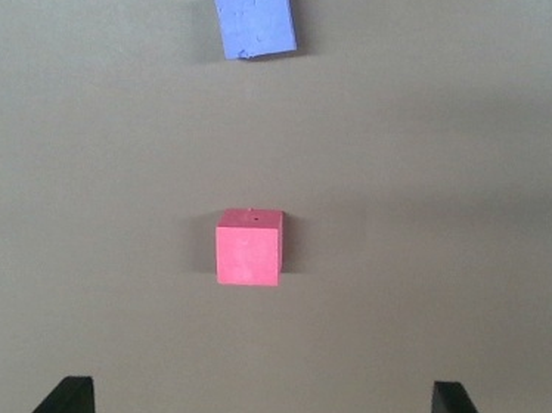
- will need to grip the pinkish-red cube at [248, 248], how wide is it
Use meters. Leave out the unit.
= 0.064
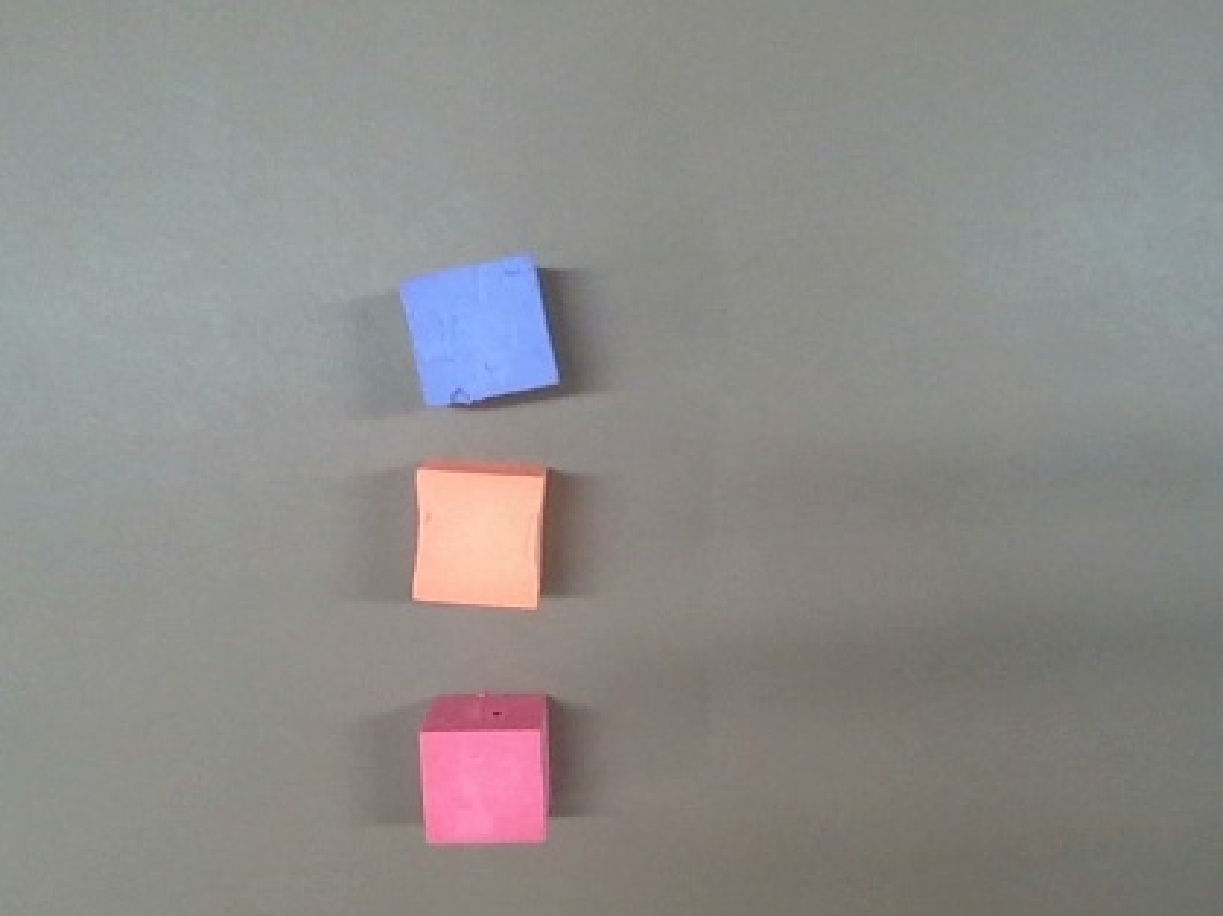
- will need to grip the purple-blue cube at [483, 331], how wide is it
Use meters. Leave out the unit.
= 0.063
